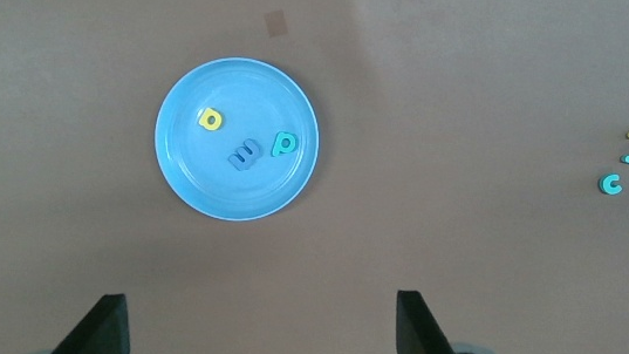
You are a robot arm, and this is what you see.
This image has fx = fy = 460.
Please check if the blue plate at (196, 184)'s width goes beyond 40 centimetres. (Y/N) N
